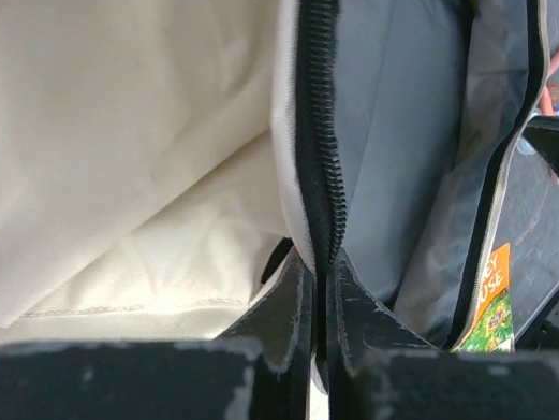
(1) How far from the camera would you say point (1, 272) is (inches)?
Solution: Around 7.2 inches
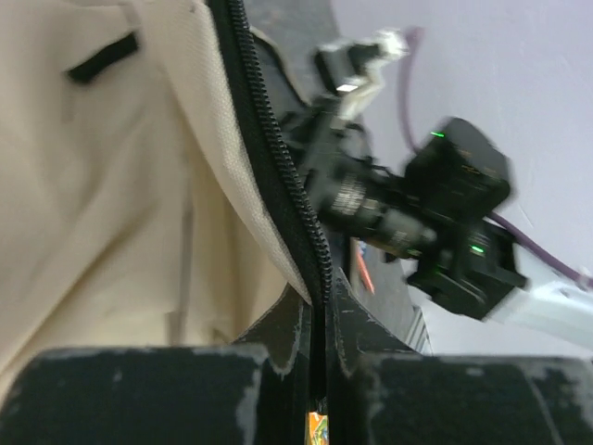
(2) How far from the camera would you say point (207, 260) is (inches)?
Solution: Around 11.6 inches
